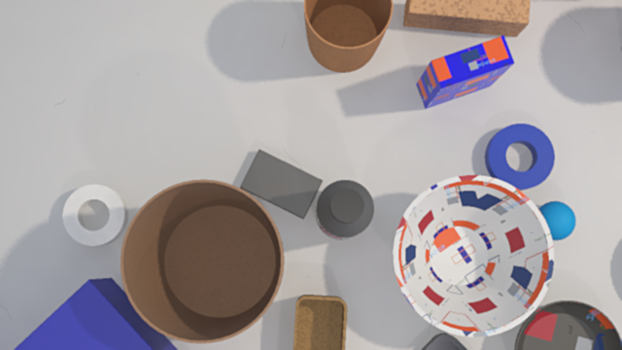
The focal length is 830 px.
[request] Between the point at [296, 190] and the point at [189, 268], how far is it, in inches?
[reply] 5.3 in
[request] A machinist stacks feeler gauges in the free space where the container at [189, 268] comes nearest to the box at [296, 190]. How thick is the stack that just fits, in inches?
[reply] 0.6 in
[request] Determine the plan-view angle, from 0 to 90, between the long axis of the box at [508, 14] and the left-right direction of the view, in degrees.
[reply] 5°
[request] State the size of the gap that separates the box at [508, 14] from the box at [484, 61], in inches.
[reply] 1.2 in
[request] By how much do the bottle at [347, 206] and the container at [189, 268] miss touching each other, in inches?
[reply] 1.5 in
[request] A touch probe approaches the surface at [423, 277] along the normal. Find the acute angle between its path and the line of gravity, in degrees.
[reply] 60°
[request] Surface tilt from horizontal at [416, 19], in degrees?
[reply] 90°
